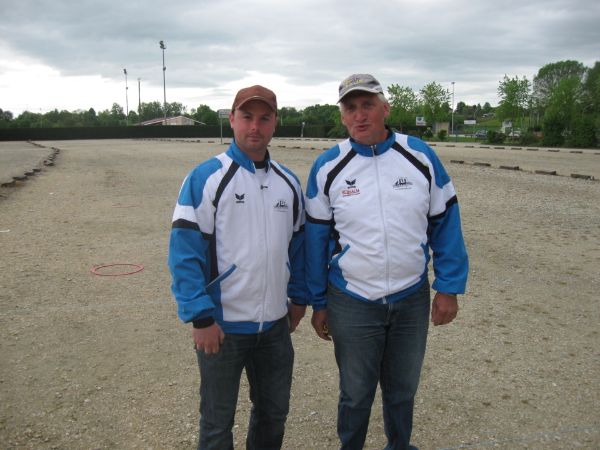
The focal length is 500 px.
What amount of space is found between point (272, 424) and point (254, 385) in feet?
0.66

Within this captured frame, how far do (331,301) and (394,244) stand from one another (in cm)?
43

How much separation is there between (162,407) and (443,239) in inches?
80.0

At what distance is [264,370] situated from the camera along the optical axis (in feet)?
7.77

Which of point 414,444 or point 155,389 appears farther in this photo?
point 155,389

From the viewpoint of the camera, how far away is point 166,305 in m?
4.90

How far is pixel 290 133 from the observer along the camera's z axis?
68312 millimetres

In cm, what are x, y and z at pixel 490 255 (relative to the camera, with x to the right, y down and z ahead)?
(250, 41, 650)

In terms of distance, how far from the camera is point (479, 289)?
17.4 ft

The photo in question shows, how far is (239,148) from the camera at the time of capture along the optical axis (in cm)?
230

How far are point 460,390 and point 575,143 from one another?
3624 centimetres

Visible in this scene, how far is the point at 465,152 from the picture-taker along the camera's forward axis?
2870 cm

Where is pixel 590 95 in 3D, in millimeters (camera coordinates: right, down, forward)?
(25694, -11398, 43812)

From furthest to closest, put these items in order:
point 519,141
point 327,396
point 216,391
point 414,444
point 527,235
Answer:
point 519,141, point 527,235, point 327,396, point 414,444, point 216,391

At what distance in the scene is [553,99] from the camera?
4181 cm

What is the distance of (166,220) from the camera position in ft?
29.1

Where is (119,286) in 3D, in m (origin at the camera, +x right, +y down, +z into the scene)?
(-1.99, 0.68, 5.46)

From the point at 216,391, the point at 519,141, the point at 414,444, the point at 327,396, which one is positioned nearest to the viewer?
the point at 216,391

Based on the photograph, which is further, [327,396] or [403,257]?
[327,396]

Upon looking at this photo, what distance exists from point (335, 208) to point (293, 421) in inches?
56.8

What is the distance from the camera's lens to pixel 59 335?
419cm

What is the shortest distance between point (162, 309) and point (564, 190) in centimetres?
1080
